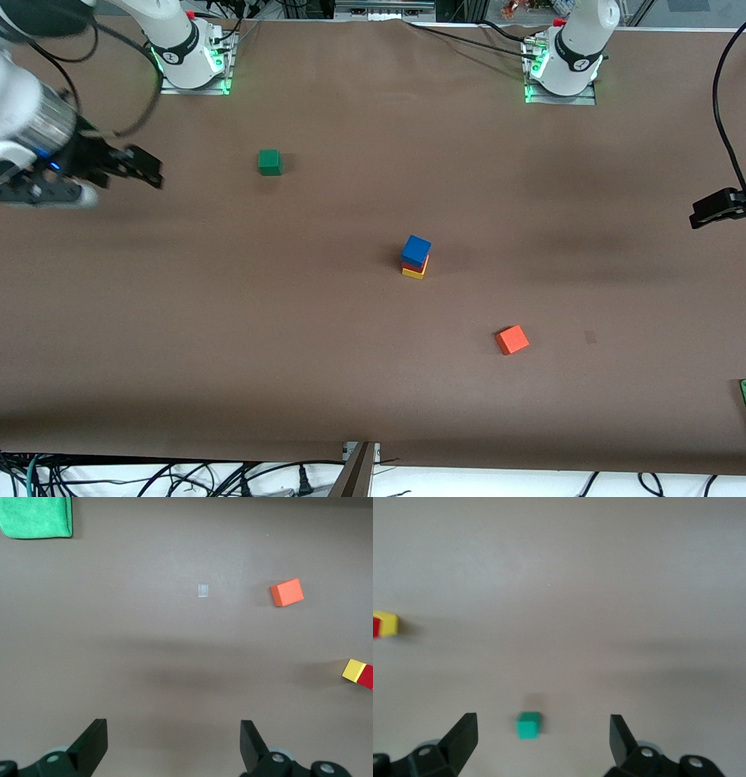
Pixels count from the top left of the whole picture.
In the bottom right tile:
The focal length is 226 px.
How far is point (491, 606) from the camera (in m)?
0.553
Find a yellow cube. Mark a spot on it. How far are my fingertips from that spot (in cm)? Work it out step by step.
Where the fingertips would meet: at (546, 719), depth ≈ 16.4 cm
Yellow cube: at (391, 623), depth ≈ 56.6 cm
Forward = object depth − fingertip depth = 56.6 − 16.4 = 40.2 cm
Right of the fingertips ≈ -41.9 cm
Down from the fingertips ≈ -9.5 cm
Total distance = √(forward² + right² + down²) = √(40.2² + (-41.9)² + (-9.5)²) = 58.8 cm
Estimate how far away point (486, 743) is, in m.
0.637
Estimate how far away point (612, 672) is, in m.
0.559
